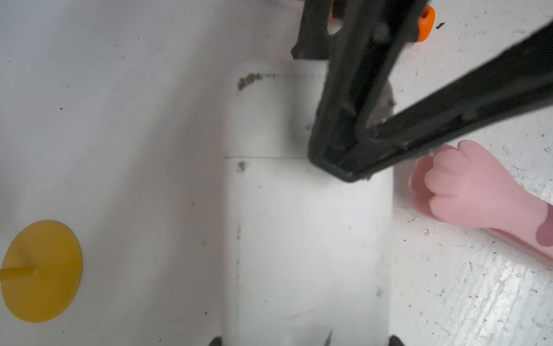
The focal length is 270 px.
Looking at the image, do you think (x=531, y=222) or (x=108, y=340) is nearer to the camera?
(x=531, y=222)

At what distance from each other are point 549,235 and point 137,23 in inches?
13.17

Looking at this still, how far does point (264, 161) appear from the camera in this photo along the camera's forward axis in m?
0.082

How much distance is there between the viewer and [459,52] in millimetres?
189

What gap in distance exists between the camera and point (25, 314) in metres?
0.230

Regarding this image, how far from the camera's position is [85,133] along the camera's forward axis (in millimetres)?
253

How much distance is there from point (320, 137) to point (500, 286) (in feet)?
0.584

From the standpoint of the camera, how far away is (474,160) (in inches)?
5.49

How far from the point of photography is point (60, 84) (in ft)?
0.887

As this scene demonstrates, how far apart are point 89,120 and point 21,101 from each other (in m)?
0.075

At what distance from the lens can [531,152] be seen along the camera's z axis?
16.4 centimetres

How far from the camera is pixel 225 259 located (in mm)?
84

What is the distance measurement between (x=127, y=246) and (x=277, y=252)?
18.6cm

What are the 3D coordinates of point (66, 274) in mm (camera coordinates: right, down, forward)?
(-164, 76, 228)

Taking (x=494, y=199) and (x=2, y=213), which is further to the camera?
(x=2, y=213)

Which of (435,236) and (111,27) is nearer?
(435,236)

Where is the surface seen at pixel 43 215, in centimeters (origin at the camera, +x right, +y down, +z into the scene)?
(-19.3, 3.4, 24.7)

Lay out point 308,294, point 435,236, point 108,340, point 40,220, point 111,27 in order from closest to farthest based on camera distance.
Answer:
1. point 308,294
2. point 435,236
3. point 108,340
4. point 40,220
5. point 111,27

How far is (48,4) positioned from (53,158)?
0.472 ft

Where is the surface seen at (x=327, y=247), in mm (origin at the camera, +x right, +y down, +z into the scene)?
(16, 21, 79)

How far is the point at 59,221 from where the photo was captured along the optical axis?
0.242 m

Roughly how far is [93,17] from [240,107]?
10.71 inches

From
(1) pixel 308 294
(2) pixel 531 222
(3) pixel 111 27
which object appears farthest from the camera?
(3) pixel 111 27
